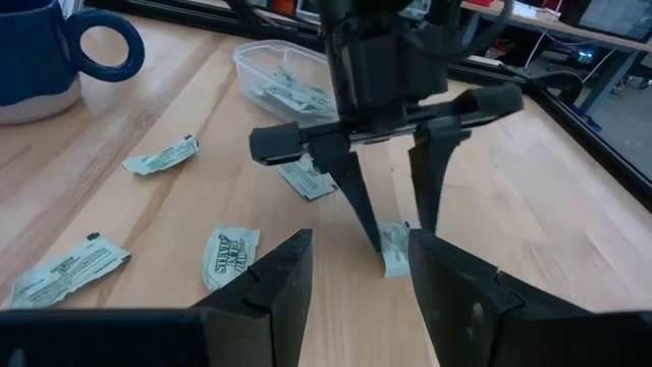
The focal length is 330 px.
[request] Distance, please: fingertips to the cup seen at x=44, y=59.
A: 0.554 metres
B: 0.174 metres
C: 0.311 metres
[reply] C
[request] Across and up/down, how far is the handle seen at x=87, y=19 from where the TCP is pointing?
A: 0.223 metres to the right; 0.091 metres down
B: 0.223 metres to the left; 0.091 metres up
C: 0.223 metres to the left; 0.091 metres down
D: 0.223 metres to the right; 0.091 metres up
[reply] B
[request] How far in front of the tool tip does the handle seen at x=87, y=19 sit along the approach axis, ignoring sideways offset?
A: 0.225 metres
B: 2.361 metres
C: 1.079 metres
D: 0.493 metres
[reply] A
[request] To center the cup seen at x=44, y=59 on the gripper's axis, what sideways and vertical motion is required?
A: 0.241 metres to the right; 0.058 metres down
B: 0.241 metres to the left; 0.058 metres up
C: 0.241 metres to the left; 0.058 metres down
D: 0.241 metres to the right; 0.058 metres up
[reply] B
